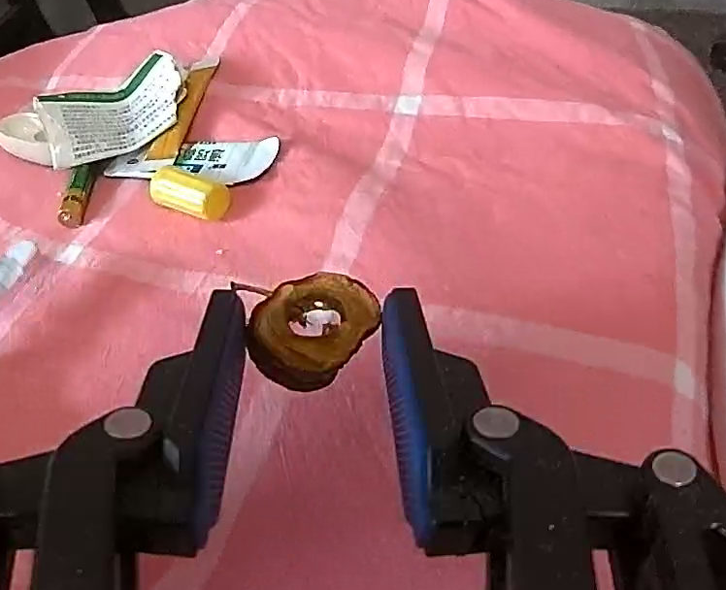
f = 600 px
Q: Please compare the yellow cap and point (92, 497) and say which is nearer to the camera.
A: Point (92, 497)
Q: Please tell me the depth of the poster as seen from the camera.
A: Not in the image
